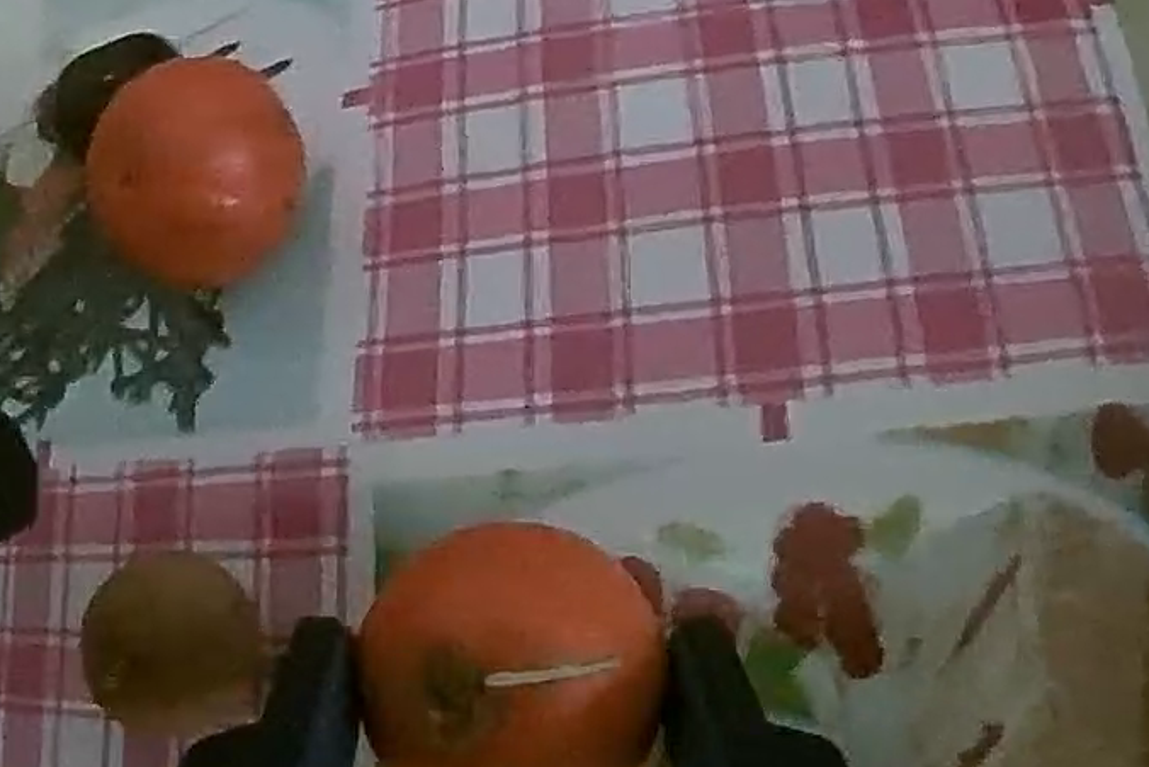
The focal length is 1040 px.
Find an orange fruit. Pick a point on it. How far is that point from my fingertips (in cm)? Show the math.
Where the fingertips would meet: pixel (508, 667), depth ≈ 12.9 cm
Orange fruit: pixel (509, 650), depth ≈ 10.7 cm
Ahead = object depth - fingertip depth = 10.7 - 12.9 = -2.2 cm
Right of the fingertips ≈ 0.0 cm
Down from the fingertips ≈ -0.8 cm
Distance = √(ahead² + right² + down²) = √((-2.2)² + 0.0² + (-0.8)²) = 2.3 cm
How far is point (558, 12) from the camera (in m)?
0.17
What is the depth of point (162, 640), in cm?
13.0
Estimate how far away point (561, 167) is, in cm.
15.9
